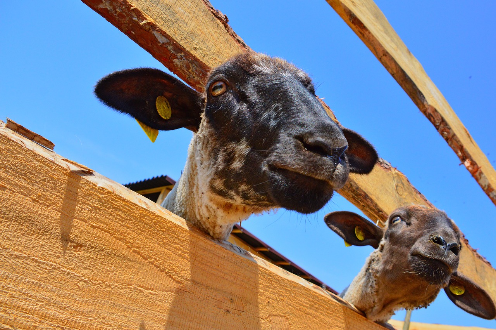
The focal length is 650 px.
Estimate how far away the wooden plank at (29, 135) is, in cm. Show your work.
Edges: (6, 122), (54, 146)
Actual span ≈ 5.3 cm
Apparent span = √((54 − 6)² + (146 − 122)²) = 54 px
Depth = focal length × actual span ÷ apparent span = 650 × 5.3 ÷ 54 = 63.8 cm
